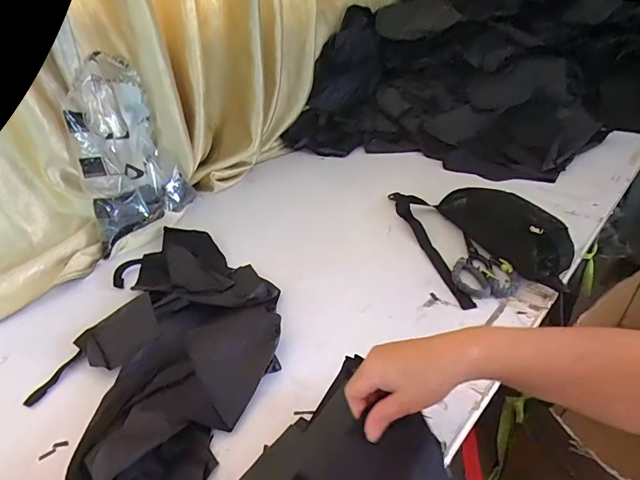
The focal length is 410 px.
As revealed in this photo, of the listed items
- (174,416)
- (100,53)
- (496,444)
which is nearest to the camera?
(174,416)

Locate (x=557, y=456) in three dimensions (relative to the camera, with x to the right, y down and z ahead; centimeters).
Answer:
(51.2, 46.7, 88.3)

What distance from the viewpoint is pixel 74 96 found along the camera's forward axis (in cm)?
79.1

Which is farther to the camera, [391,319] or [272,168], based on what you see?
[272,168]

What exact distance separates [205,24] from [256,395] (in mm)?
786

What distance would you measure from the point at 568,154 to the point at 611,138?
0.589ft

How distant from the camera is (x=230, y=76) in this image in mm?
967

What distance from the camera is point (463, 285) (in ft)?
2.23

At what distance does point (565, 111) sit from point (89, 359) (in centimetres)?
132.3

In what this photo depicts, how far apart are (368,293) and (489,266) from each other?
0.22 m

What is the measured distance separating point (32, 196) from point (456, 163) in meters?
0.98

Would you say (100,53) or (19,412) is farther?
(100,53)

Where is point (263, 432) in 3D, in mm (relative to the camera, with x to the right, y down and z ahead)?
(-71, 243, 516)

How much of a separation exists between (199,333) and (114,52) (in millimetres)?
628

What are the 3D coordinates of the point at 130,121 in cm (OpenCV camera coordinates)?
(-40.8, -25.5, 88.1)

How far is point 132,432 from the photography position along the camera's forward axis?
47.8cm

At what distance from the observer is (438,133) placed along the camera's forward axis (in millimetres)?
1187

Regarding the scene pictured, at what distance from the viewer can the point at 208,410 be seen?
51.6 centimetres

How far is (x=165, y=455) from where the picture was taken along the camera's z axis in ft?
1.54

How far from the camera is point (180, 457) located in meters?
0.48

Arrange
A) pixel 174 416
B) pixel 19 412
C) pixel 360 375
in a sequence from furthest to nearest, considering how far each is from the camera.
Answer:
1. pixel 19 412
2. pixel 174 416
3. pixel 360 375

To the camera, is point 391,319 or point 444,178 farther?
point 444,178

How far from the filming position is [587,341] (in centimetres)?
34.7
